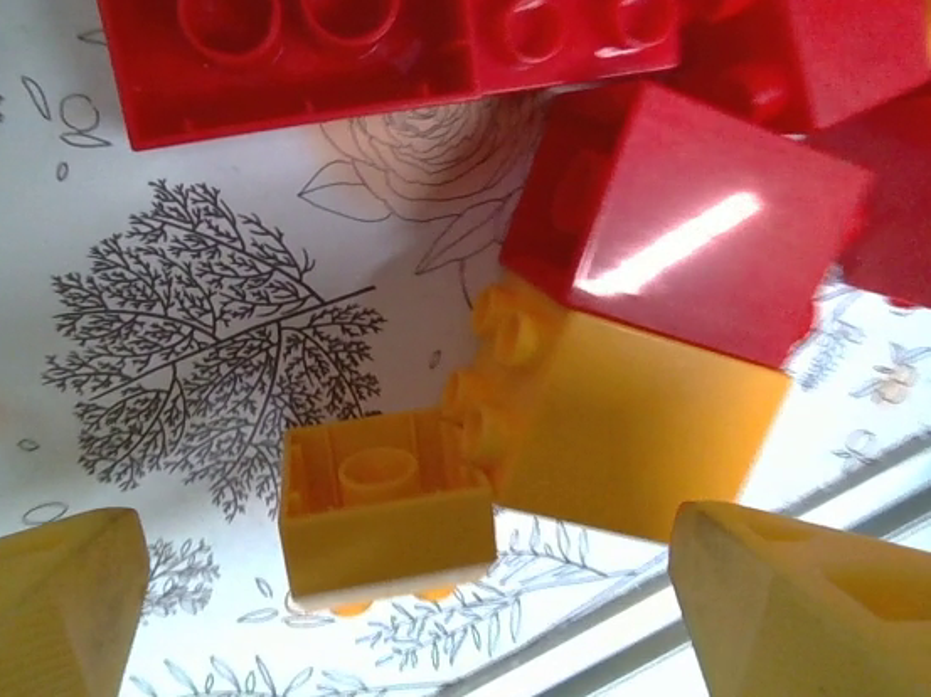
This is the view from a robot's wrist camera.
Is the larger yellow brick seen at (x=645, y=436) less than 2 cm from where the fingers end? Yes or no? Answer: No
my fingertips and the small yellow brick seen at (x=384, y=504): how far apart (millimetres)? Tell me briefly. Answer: The separation between the fingertips and the small yellow brick seen at (x=384, y=504) measures 6 mm.
